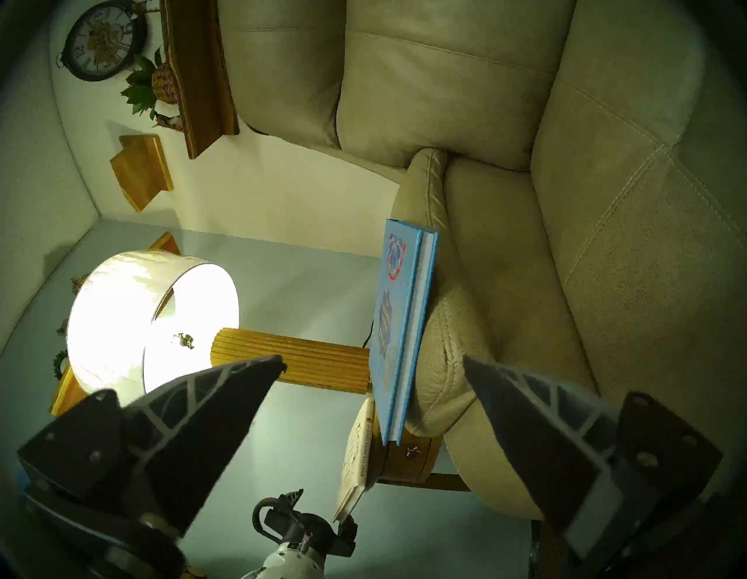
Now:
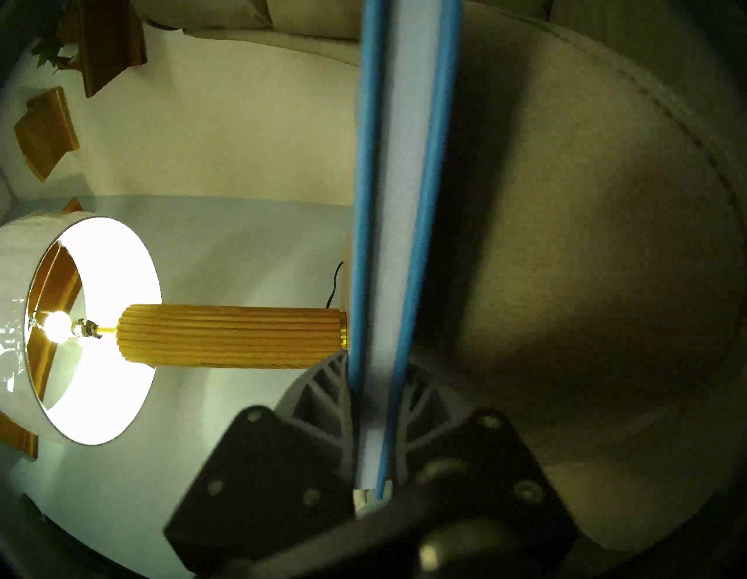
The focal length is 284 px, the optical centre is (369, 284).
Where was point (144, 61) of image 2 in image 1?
[236, 132]
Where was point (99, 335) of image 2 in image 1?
[192, 346]
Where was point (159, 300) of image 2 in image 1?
[238, 325]
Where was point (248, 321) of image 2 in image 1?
[306, 350]
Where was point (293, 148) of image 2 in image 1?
[352, 212]
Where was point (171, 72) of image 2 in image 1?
[259, 145]
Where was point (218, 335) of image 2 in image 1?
[284, 358]
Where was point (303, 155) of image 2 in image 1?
[359, 217]
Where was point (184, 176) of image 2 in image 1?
[262, 225]
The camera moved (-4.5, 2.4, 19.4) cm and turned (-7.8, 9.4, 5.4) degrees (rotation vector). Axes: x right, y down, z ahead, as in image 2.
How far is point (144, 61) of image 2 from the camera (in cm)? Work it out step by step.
In image 1: (236, 132)
Lens distortion: too large to triangulate
Depth by eye ≈ 71.2 cm
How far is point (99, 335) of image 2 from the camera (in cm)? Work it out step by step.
In image 1: (192, 346)
Lens distortion: too large to triangulate
Depth by eye ≈ 49.7 cm
